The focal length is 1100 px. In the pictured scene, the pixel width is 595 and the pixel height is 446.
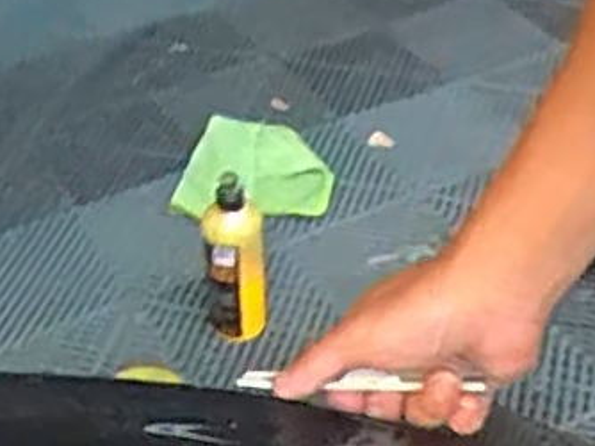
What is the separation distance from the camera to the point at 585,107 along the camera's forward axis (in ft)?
1.65

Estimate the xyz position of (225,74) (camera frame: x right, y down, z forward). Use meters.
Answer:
(-0.105, -0.215, 1.600)

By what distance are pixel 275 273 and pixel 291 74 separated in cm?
43.1

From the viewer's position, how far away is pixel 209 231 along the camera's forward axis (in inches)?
44.75

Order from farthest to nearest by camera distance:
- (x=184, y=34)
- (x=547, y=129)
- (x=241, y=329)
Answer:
(x=184, y=34), (x=241, y=329), (x=547, y=129)

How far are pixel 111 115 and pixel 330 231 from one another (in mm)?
374

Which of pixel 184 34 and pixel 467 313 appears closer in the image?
pixel 467 313

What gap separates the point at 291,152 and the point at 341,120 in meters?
0.13

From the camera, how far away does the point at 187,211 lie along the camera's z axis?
1.34m

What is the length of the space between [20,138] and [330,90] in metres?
0.44

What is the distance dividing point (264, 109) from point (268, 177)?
166 mm

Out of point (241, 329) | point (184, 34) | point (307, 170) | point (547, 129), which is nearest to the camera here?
point (547, 129)

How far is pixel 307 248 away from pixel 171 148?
0.26 meters

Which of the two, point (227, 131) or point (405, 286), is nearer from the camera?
point (405, 286)

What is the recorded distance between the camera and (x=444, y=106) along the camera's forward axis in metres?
1.63

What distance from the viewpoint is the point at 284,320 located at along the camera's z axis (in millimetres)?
1260

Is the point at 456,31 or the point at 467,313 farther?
the point at 456,31

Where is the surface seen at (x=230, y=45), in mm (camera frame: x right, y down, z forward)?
(-101, -266, 1667)

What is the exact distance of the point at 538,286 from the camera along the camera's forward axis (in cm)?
51.9

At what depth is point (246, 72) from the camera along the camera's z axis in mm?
1600

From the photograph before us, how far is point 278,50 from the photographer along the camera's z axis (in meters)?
1.64

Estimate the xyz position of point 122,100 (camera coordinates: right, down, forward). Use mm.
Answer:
(-244, -170, 1530)

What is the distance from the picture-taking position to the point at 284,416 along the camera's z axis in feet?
1.86
